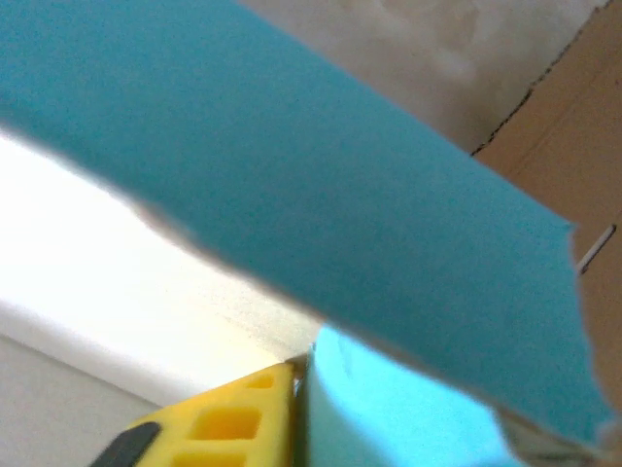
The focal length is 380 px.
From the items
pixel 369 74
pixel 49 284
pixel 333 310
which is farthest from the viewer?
pixel 369 74

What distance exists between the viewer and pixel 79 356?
12.6 cm

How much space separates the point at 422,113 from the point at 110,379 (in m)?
0.150

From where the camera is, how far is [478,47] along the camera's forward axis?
0.513ft

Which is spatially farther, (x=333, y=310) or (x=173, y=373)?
(x=173, y=373)

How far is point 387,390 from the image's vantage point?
76mm

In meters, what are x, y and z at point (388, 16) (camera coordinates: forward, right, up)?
(0.149, 0.030, 0.087)

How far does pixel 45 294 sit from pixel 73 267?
0.017m

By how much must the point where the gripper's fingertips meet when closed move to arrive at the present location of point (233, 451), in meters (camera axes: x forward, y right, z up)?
(-0.035, -0.012, 0.003)

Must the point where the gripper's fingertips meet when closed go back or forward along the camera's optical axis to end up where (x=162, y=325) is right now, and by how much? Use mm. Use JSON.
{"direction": "forward", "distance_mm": 23}

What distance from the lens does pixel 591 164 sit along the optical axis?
0.162 m

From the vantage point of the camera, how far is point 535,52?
0.161 m

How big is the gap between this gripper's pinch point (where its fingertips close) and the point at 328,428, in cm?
2.7

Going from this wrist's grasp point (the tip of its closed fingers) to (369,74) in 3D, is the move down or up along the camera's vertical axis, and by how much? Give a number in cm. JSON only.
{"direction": "up", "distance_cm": 9.8}

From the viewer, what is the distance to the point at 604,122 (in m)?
0.164

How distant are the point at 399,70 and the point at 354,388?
0.123 m

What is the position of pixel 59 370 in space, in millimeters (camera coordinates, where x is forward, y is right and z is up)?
(124, -83, -43)

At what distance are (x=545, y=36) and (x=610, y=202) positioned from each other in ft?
0.254

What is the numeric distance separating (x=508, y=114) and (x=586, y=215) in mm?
55

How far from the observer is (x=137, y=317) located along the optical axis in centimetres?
11.7

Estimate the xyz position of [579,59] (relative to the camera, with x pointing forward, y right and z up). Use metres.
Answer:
(0.164, 0.116, 0.077)

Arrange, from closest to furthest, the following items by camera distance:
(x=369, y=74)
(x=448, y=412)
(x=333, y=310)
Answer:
(x=448, y=412)
(x=333, y=310)
(x=369, y=74)

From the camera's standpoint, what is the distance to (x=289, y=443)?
65 mm

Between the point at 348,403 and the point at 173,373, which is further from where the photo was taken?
the point at 173,373

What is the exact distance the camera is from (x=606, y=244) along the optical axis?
16.5 cm

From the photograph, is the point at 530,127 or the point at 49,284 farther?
the point at 530,127
